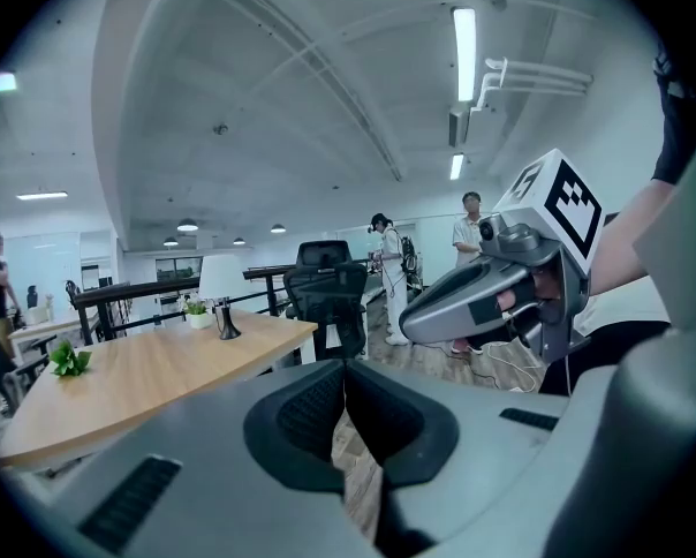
For the log: distance between pixel x=452, y=311 and the lamp at x=219, y=291 (feet)? Answer in JSON. -> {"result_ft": 2.7}
I want to know how far pixel x=328, y=234 is from pixel x=216, y=186. [feet] Answer in JSON. -> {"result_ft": 14.0}
Quick one: depth of pixel x=216, y=186 (feet)? Answer in JSON. -> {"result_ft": 13.9}
